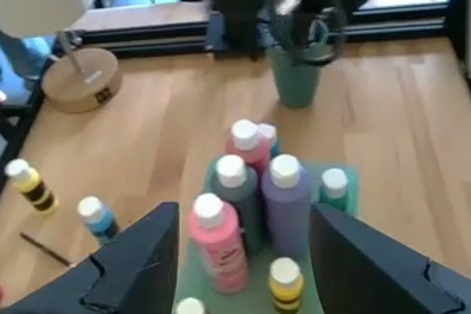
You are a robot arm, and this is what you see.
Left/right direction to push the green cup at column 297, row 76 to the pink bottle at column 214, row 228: left.
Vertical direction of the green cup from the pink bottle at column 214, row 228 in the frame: up
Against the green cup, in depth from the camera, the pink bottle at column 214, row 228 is closer.
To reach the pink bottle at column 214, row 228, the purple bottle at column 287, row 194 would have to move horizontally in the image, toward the left.
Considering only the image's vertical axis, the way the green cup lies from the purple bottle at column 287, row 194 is up.
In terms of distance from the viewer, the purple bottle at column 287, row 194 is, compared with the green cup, closer.
